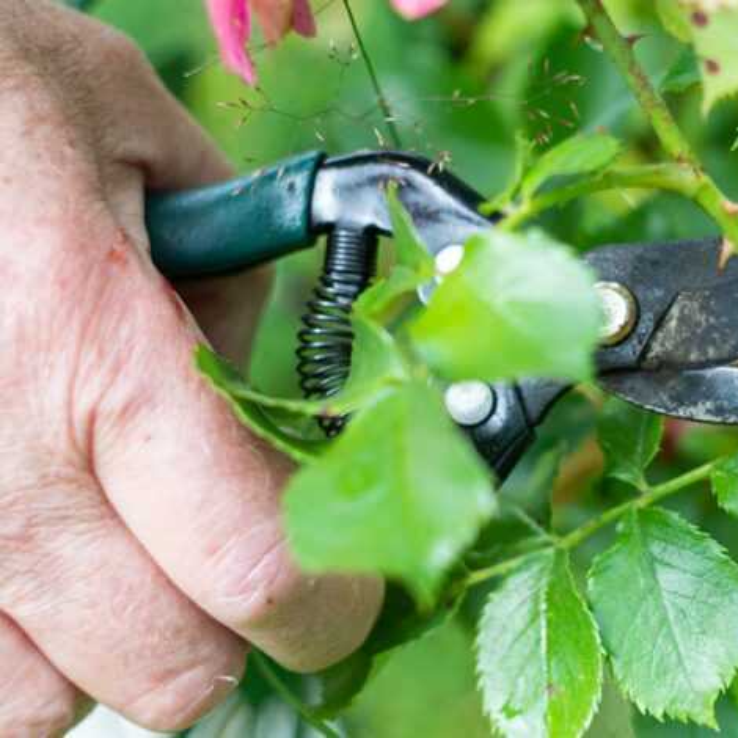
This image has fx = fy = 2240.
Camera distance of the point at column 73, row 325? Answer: ~36.5 centimetres
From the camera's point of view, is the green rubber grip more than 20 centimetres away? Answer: yes
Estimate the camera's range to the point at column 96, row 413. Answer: ~36.6 centimetres
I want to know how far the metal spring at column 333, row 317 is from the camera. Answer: ~39.0 centimetres
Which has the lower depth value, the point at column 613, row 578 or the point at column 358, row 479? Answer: the point at column 358, row 479
